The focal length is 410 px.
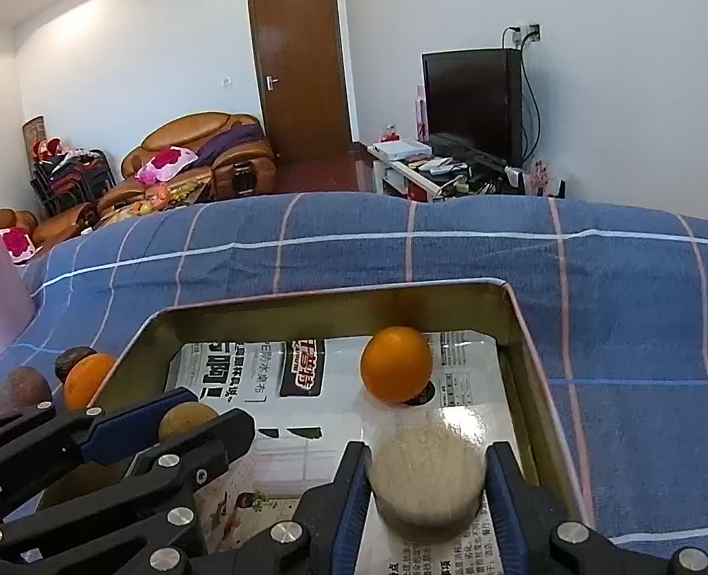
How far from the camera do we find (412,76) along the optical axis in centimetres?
243.2

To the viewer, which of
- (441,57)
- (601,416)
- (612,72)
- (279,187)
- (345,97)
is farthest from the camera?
(345,97)

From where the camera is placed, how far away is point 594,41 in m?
0.950

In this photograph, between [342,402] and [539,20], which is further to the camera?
[539,20]

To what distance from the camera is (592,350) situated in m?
0.196

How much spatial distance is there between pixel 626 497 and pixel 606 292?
4.61 inches

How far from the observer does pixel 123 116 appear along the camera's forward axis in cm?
352.2

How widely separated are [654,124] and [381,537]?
118.4 cm

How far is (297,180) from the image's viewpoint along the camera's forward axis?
3619 mm

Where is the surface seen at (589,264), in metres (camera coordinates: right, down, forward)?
(0.131, -0.016, 0.206)

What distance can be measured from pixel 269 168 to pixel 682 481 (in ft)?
11.020

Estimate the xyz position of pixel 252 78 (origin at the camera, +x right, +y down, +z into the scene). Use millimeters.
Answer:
(-1097, -2128, 3746)

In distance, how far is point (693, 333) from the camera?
17.6 cm

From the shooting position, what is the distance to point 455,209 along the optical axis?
0.250m

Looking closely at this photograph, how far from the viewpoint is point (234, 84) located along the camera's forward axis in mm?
3723

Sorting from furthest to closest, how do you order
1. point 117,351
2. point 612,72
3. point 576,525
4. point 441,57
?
1. point 441,57
2. point 612,72
3. point 117,351
4. point 576,525

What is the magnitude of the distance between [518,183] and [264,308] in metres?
1.221

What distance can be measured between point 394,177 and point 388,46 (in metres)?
1.381

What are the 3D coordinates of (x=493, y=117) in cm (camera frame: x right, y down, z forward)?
(49.0, -65.4, 139.5)

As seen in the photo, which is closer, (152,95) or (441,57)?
(441,57)

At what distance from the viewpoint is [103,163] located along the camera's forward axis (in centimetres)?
350.8

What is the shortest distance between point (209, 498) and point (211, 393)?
69mm

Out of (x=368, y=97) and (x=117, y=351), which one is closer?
(x=117, y=351)
